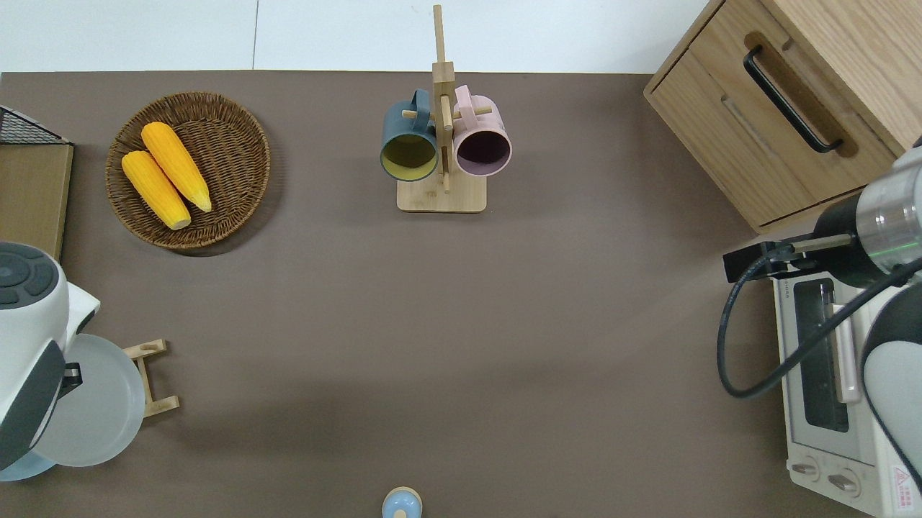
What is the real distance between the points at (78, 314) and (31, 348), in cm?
14.8
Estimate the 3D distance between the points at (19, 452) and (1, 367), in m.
0.07
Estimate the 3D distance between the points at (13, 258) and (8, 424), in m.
0.13
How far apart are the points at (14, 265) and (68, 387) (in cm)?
27.7
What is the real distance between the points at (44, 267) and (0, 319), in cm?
5.0
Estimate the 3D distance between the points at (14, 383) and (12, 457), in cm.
5.7
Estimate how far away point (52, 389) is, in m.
0.40
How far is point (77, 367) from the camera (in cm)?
60.1
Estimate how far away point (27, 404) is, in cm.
38.1
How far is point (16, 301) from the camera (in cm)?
37.6
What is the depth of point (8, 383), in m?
0.37
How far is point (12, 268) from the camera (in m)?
0.39
